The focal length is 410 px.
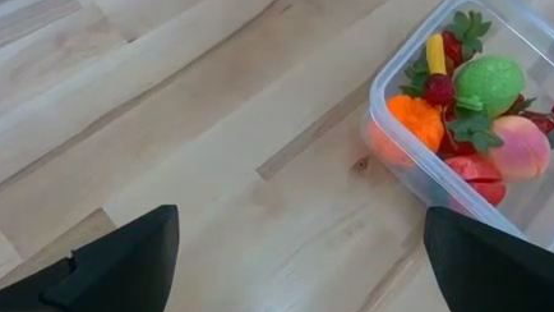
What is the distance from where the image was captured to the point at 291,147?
1.007 ft

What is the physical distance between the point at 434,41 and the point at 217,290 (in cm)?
23.8

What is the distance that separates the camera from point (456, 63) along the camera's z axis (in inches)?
12.96

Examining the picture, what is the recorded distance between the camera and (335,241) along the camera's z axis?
0.960 ft

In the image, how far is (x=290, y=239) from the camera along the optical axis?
0.285m

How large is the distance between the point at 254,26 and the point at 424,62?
138mm

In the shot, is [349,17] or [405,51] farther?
[349,17]

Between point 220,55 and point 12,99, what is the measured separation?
14.6 centimetres

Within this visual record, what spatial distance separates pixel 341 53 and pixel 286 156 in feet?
0.348

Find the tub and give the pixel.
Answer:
[498, 120]

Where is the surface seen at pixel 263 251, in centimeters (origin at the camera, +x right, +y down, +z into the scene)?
(-0.9, 6.4, 27.8)

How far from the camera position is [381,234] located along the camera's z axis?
30.3cm

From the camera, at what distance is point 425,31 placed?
28.9cm

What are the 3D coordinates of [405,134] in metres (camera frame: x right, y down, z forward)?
(0.078, -0.013, 0.253)

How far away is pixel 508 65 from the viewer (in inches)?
12.54

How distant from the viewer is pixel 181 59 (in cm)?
30.8

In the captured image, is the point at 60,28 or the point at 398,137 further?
the point at 60,28

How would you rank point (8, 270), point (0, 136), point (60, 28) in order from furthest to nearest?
1. point (60, 28)
2. point (0, 136)
3. point (8, 270)
